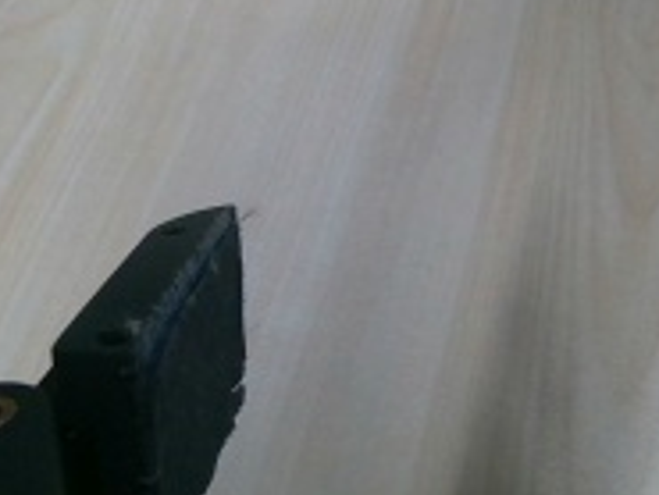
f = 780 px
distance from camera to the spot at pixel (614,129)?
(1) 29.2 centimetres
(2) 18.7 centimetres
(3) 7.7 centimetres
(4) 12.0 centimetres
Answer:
2
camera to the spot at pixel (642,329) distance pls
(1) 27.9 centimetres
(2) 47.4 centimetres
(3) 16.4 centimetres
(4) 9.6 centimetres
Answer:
3
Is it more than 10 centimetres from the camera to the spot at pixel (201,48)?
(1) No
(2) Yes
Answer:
2
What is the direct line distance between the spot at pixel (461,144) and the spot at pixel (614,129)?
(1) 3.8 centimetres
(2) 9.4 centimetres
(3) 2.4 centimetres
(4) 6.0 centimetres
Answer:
1
